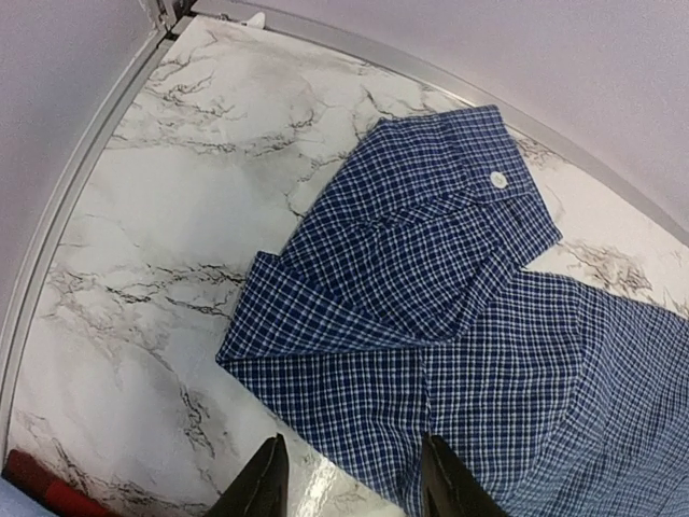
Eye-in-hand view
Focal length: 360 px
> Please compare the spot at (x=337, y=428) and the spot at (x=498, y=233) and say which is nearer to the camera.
The spot at (x=337, y=428) is nearer.
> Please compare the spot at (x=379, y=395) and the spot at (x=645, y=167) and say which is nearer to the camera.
The spot at (x=379, y=395) is nearer.
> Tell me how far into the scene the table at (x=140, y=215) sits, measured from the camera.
Somewhere near 7.5 inches.
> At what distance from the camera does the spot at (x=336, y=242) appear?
7.4 inches or so.
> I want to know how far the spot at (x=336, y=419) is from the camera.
The spot at (x=336, y=419) sits about 7.2 inches away.
